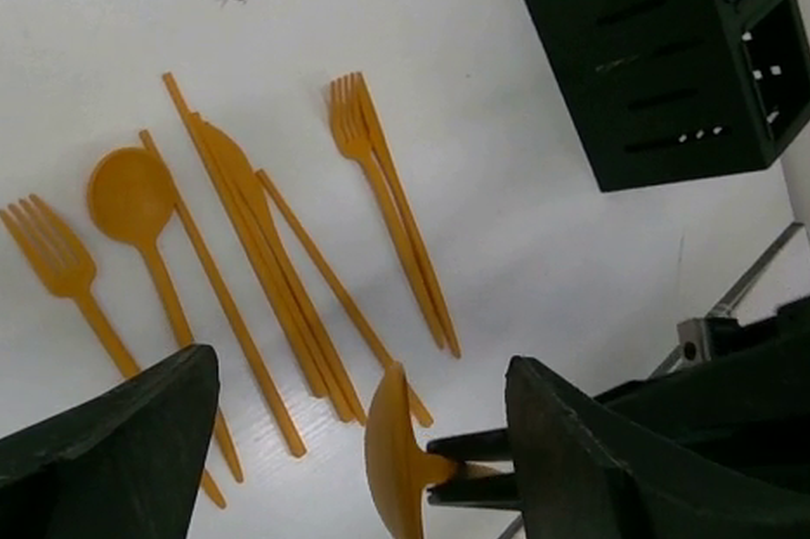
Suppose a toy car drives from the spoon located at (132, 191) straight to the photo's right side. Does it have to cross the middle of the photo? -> yes
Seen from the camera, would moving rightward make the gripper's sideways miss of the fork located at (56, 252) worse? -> yes
